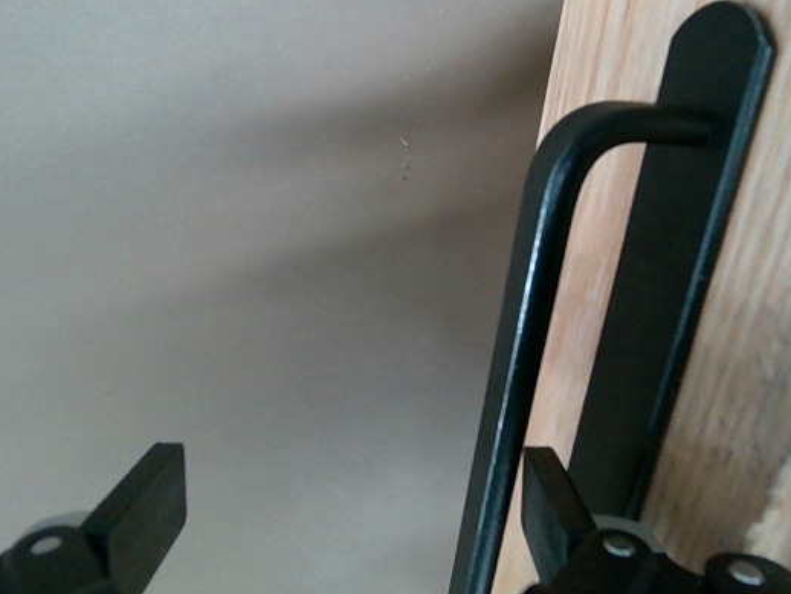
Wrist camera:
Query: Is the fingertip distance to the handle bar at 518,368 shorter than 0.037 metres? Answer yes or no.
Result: no
